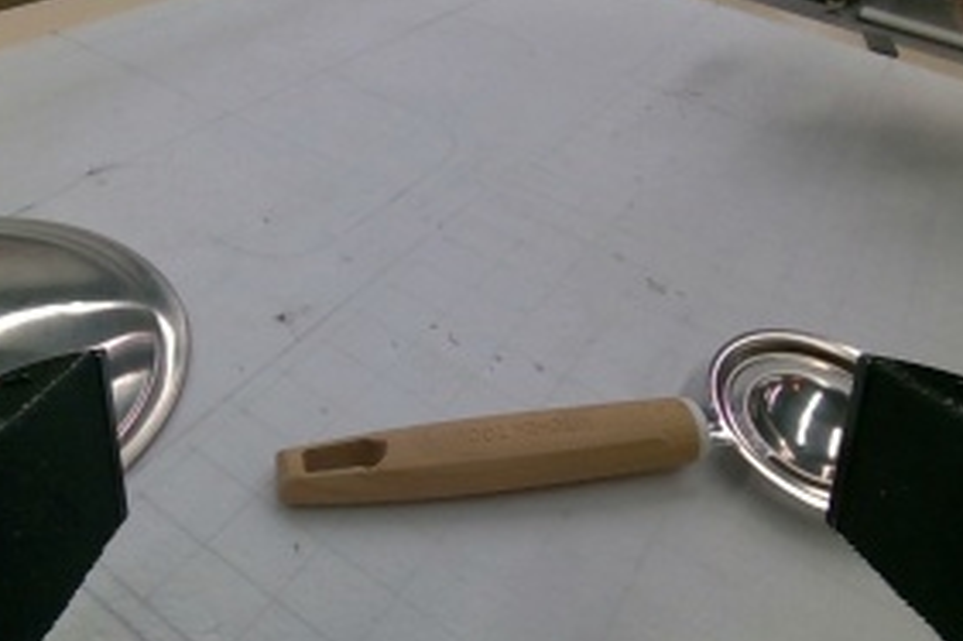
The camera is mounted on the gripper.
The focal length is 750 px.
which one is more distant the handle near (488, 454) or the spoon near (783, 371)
Depth comparison of the handle near (488, 454) and the spoon near (783, 371): the farther is the spoon.

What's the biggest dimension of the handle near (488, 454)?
Based on the photo, the length of the handle near (488, 454) is estimated at 12.3 centimetres.

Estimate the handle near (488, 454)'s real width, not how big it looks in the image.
The handle near (488, 454) is roughly 2.0 centimetres across.

